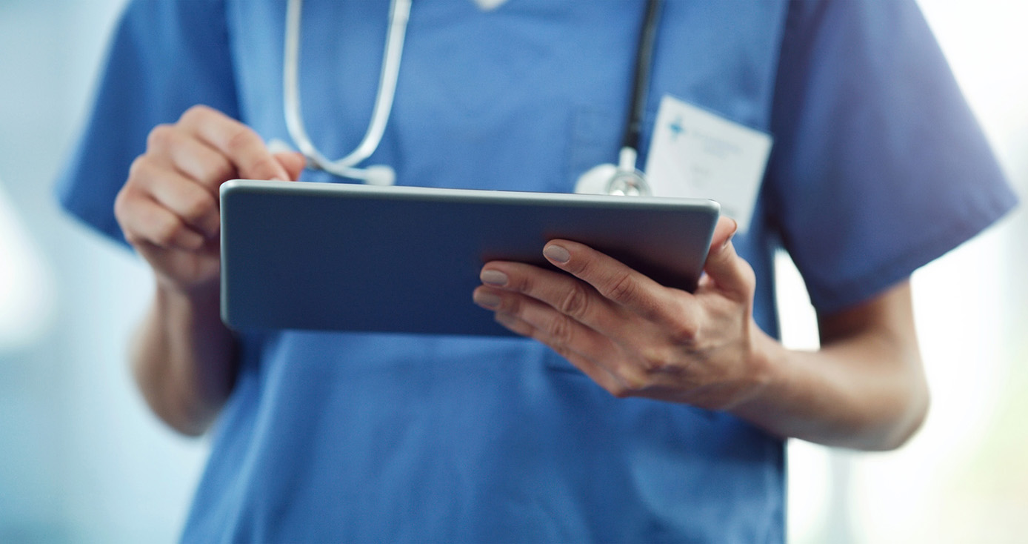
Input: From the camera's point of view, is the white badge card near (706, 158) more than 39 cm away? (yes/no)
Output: Yes.
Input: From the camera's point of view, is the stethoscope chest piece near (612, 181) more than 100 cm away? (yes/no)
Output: No.
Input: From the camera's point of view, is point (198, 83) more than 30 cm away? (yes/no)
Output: Yes.
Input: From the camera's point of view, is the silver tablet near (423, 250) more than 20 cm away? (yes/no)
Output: Yes.
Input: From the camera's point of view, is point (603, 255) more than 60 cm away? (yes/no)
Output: No.
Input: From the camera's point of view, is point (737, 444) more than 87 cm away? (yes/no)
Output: No.
